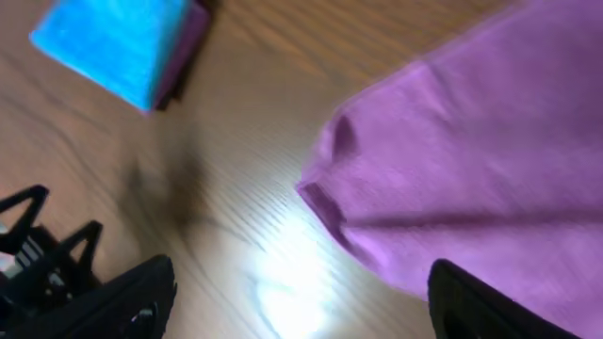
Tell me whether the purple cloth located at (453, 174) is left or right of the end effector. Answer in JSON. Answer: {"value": "right"}
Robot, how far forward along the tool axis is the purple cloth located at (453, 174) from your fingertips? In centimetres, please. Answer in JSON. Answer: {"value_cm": 14.8}
